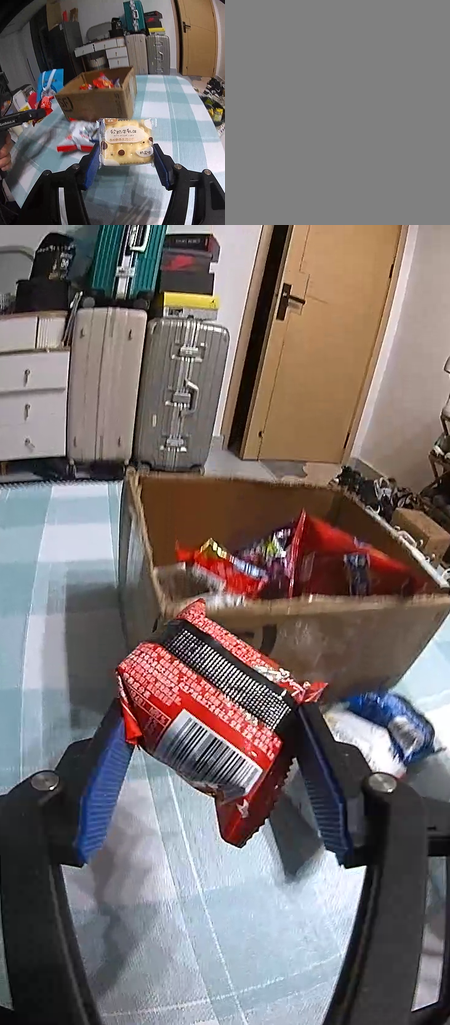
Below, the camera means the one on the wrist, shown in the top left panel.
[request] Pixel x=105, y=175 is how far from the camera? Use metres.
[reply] Roughly 0.171 metres.
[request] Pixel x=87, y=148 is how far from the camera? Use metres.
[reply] Roughly 0.205 metres.
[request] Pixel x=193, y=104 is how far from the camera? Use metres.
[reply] Roughly 0.268 metres.
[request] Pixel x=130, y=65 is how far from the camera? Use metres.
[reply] Roughly 1.672 metres.
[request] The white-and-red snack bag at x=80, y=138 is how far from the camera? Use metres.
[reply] Roughly 0.200 metres.
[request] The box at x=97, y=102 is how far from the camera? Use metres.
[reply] Roughly 0.230 metres.
